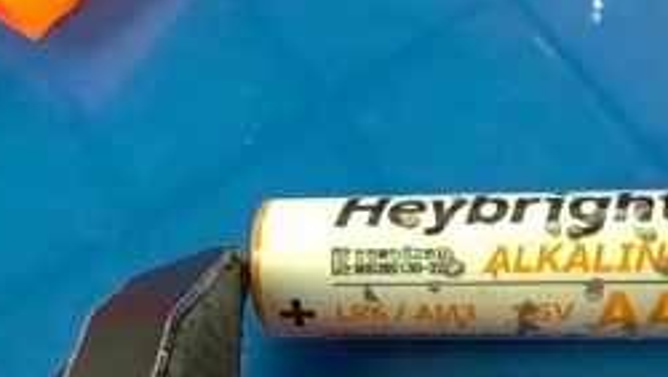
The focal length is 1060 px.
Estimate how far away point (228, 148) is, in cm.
12.7
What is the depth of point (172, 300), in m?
0.083
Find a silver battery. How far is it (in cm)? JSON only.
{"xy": [509, 271], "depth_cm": 10.1}
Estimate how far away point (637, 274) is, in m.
0.099
